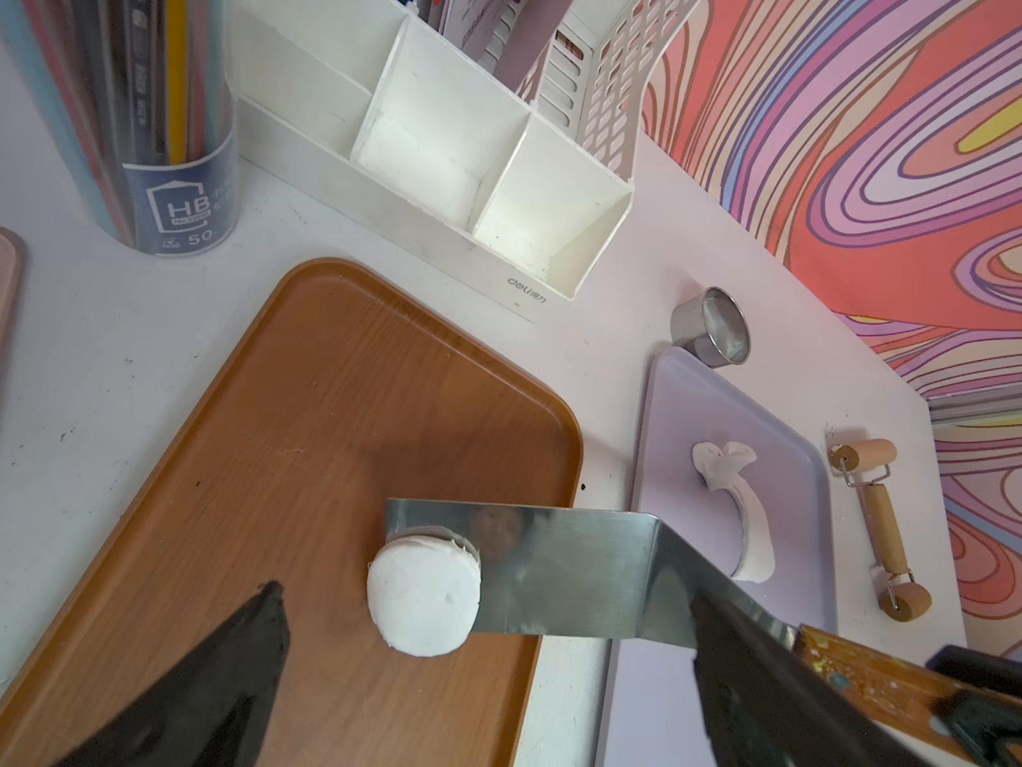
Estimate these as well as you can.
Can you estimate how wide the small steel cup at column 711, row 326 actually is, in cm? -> About 6.6 cm.
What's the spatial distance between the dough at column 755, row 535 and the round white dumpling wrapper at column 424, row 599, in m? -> About 0.341 m.
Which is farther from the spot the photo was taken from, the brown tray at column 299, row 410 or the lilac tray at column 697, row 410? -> The lilac tray.
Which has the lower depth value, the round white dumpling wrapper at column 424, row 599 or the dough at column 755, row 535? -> The round white dumpling wrapper.
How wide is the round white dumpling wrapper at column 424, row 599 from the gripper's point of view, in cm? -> About 5.5 cm.
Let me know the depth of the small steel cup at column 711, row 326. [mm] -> About 389 mm.
